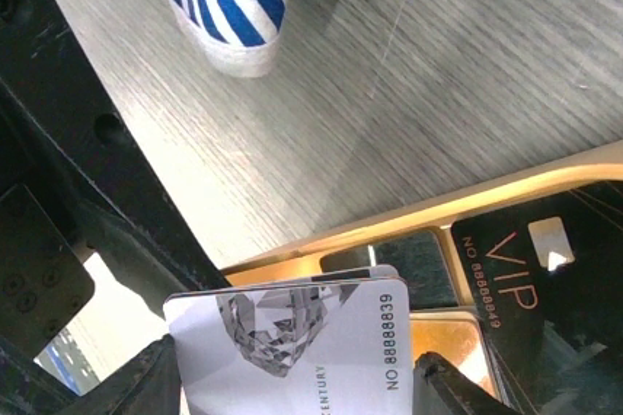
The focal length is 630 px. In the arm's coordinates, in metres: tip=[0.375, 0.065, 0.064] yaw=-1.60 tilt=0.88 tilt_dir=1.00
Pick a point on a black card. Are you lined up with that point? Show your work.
Black card: pixel (591, 323)
Going straight down, the gripper lands at: (299, 363)
Error right in the picture ≈ 0.048 m
Error up in the picture ≈ 0.011 m
Picture right, in the arm's axes = (cos(yaw), sin(yaw)) = (cos(-1.60), sin(-1.60)) = (-0.029, -1.000)
Picture up, in the arm's axes = (-sin(yaw), cos(yaw)) = (1.000, -0.029)
Move = error right · picture right + error up · picture up = 0.048 · (-0.029, -1.000) + 0.011 · (1.000, -0.029) = (0.010, -0.048) m
Goal = tip + move = (0.375, 0.065) + (0.010, -0.048) = (0.385, 0.017) m
Length of the move = √(0.010² + (-0.048)²) = 0.049 m
Lined up (within 0.02 m)? 0.049 ≥ 0.02, so no
